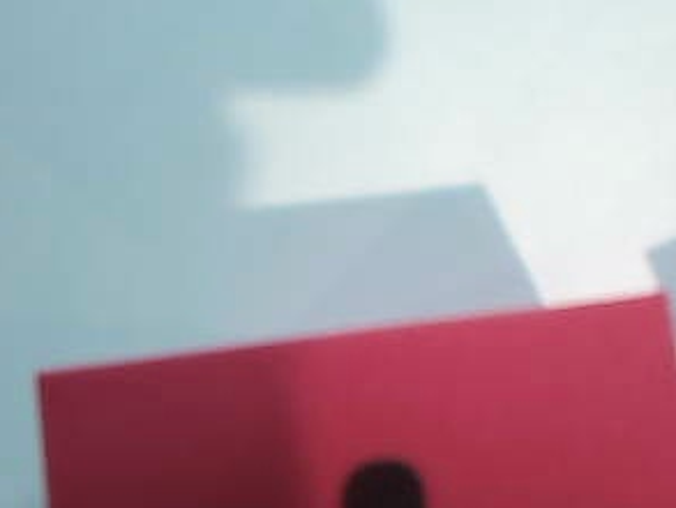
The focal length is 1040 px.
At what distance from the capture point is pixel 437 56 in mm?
139

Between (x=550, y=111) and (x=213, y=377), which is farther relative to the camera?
(x=550, y=111)

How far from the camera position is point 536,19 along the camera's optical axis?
5.43 inches

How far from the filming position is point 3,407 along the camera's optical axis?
0.486 ft

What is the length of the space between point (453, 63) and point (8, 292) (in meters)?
0.065

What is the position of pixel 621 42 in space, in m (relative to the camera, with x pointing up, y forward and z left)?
(0.028, 0.138, -0.037)

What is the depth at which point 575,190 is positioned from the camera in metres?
0.140

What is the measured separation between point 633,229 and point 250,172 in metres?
0.052

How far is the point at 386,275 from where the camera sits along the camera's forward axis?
143mm

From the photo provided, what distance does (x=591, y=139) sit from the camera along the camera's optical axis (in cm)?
13.9

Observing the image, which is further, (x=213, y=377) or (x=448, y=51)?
(x=448, y=51)

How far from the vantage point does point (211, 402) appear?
3.20 inches

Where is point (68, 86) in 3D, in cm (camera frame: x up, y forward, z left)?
(2.1, 14.3, 3.3)

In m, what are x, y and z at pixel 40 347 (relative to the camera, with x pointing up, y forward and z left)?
(-0.013, 0.147, 0.039)

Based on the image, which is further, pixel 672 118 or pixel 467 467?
pixel 672 118

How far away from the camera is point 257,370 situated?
3.21 inches

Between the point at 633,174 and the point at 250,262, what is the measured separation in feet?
0.174

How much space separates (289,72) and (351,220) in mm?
20

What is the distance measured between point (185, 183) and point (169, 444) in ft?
0.219

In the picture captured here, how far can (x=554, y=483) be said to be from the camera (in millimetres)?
79
